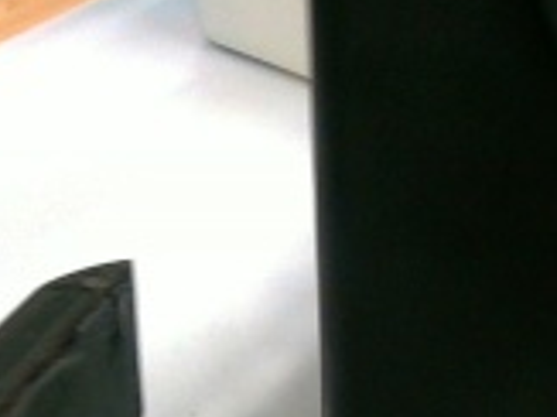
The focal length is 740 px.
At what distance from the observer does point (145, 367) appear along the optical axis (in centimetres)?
25.1

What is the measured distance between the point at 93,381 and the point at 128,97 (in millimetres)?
311

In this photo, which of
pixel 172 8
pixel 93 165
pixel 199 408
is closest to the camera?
pixel 199 408

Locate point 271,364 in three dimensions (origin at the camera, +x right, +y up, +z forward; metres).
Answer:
(-0.002, -0.053, 0.248)

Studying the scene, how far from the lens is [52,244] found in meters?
0.30

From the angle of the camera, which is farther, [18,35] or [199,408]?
[18,35]

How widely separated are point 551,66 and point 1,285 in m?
0.24

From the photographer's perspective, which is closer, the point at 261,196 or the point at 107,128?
the point at 261,196

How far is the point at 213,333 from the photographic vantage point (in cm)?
26.0

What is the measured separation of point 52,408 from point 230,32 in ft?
1.10

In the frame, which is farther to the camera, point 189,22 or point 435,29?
point 189,22

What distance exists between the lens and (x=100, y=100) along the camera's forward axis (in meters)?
0.38

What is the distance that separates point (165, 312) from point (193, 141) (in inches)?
4.10

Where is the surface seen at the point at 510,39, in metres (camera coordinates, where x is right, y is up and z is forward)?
(0.031, 0.023, 0.100)

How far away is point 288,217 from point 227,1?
0.13 metres

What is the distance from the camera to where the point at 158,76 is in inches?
15.43

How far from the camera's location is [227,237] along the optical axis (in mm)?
297

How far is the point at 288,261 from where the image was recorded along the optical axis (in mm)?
285

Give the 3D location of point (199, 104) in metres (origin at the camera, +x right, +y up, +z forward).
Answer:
(-0.037, 0.050, 0.370)

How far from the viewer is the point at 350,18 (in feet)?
0.34

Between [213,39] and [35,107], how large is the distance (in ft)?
0.32

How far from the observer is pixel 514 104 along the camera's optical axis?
0.10 metres

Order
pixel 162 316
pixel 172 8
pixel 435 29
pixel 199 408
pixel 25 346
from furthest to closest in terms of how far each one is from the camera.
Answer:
1. pixel 172 8
2. pixel 162 316
3. pixel 199 408
4. pixel 435 29
5. pixel 25 346
